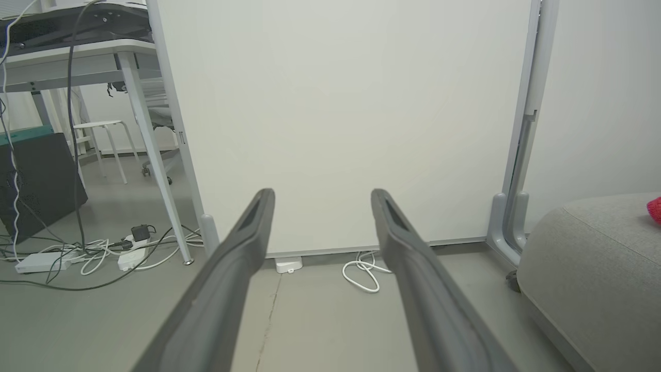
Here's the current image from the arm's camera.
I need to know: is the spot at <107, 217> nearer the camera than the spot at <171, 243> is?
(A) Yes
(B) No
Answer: B
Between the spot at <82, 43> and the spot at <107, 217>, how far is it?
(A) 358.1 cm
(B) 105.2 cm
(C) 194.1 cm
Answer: B
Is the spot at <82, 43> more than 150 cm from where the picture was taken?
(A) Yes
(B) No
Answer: B
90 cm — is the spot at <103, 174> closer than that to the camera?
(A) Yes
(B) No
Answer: B
